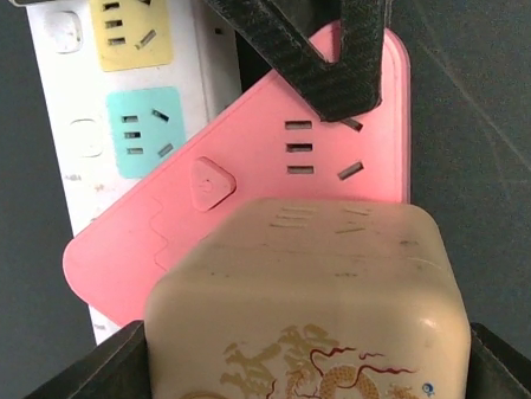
> If you ran a tape measure from the lens to each object, which of the long white socket strip at (78, 76) or the cream cube plug at (308, 348) would give the larger reading?
the long white socket strip
> Knock the flat pink socket block at (267, 184) into the long white socket strip at (78, 76): which way does the long white socket strip at (78, 76) go on camera, right or left?
left
> If a depth map placed the cream cube plug at (308, 348) at the distance where the long white socket strip at (78, 76) really is, would the mapped distance for the cream cube plug at (308, 348) be too low or too high?
too high
> If you stood facing the lens, would the long white socket strip at (78, 76) be on your right compared to the flat pink socket block at (267, 184)?
yes
